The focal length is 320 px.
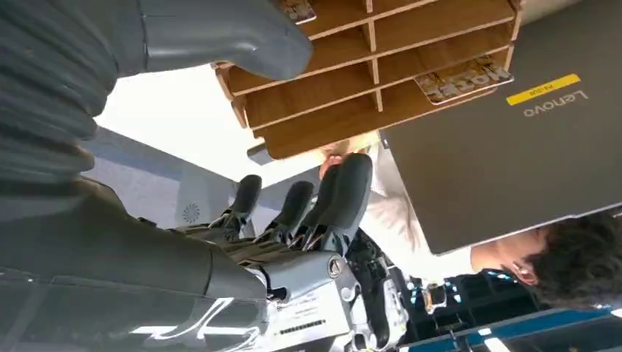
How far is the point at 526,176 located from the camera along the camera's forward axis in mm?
313

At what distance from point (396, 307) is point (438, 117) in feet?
6.10

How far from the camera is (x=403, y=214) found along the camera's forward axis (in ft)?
2.81

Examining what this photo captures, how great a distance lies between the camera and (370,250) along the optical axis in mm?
2096

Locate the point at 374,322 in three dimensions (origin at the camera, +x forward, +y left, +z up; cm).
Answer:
(185.5, -37.2, -86.0)

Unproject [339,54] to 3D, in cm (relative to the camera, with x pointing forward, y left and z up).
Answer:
(21.3, -1.9, 8.1)

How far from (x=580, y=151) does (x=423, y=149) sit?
14.6cm

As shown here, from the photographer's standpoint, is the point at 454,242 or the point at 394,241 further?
the point at 394,241

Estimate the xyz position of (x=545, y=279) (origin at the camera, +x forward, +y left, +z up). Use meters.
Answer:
(0.656, -0.489, -0.215)

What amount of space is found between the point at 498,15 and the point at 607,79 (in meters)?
0.22

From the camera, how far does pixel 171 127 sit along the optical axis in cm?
41.3

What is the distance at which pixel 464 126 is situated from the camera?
14.29 inches

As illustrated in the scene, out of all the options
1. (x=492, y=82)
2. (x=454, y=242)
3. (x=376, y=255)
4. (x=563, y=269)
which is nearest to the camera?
(x=492, y=82)

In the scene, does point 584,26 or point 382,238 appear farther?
point 382,238

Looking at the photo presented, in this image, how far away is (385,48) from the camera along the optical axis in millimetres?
211

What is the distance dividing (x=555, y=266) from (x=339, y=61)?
0.70 m

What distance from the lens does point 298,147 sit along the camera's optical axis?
0.25 metres

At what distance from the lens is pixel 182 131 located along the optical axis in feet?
1.40

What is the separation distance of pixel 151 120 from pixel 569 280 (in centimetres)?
79.6

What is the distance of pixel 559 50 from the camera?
36.7cm

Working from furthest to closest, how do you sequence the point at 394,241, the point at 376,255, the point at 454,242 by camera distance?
the point at 376,255 → the point at 394,241 → the point at 454,242

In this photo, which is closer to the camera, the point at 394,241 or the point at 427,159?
the point at 427,159

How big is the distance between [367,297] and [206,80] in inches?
73.21
